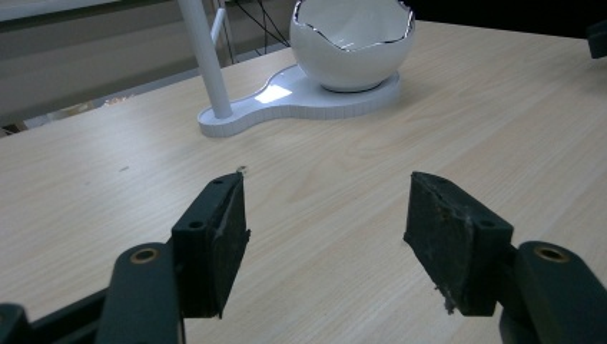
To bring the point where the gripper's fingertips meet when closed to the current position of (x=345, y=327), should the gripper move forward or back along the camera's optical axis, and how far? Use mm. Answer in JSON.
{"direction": "forward", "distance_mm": 48}

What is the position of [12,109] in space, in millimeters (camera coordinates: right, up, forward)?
(-1215, 261, 1287)

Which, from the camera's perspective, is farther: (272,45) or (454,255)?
(272,45)

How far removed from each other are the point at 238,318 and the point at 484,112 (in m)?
0.32

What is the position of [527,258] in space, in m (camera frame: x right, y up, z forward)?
(0.045, -0.017, 0.062)

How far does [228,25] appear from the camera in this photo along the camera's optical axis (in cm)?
164.8

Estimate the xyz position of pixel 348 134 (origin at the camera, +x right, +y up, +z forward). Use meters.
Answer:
(0.046, 0.039, 0.319)

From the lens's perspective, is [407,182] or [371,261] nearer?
[371,261]

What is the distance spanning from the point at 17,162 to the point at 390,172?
1.269 feet

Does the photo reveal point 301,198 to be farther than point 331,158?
No

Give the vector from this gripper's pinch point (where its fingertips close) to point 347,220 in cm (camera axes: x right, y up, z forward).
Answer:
(2.2, -2.7, 10.9)

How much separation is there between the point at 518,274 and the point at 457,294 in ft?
0.05

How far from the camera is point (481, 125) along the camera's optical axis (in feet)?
1.03

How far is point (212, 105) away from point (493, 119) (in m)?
0.30

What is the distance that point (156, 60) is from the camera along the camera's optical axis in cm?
153.5

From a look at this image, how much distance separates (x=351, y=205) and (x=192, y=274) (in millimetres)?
174

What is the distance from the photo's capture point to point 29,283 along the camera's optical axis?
0.20 metres

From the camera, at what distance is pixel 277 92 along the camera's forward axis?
0.38 metres

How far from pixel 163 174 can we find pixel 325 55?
198mm

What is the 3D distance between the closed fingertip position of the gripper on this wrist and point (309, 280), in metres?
0.09

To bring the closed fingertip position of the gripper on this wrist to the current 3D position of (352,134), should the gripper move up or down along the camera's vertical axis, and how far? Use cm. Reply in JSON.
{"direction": "up", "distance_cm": 4.7}

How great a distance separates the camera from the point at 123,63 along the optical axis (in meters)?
1.45

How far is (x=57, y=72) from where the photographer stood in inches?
52.05

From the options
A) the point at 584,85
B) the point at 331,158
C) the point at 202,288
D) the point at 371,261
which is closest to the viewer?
the point at 202,288

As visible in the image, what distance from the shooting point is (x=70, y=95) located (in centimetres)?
138.6

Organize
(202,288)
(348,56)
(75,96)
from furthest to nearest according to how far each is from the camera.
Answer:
(75,96) > (348,56) > (202,288)

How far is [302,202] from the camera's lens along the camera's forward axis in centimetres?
24.1
